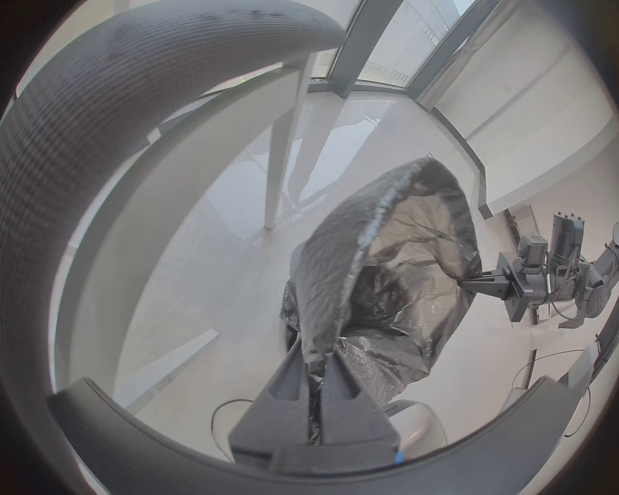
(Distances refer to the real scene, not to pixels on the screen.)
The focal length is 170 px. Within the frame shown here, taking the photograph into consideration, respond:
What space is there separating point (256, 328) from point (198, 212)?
356 millimetres

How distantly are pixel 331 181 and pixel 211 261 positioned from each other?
471 mm

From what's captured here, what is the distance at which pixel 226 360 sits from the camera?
1.115 feet

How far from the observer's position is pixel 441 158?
1018mm

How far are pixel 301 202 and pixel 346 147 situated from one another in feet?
1.267

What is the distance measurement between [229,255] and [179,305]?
0.188 meters

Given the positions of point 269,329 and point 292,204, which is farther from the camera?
point 292,204

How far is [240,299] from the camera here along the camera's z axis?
39.4cm

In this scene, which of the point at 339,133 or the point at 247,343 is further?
the point at 339,133

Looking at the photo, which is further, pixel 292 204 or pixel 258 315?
pixel 292 204

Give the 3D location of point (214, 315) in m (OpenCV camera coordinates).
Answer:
(-0.234, 0.167, 0.365)

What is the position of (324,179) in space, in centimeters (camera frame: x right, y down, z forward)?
(5.5, -24.3, 57.4)

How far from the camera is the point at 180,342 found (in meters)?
0.317

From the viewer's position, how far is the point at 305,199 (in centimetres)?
52.9

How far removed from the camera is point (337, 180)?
1.937 feet

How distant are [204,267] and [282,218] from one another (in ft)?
0.844

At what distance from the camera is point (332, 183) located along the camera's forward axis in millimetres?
579

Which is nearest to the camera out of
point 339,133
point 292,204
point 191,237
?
point 191,237

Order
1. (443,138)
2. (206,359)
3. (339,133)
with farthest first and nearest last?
(443,138)
(339,133)
(206,359)

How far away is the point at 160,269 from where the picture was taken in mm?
349

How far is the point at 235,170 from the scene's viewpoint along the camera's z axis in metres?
0.491

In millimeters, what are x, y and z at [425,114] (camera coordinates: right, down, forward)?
(1324, -1520, 1333)

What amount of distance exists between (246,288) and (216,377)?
249 millimetres
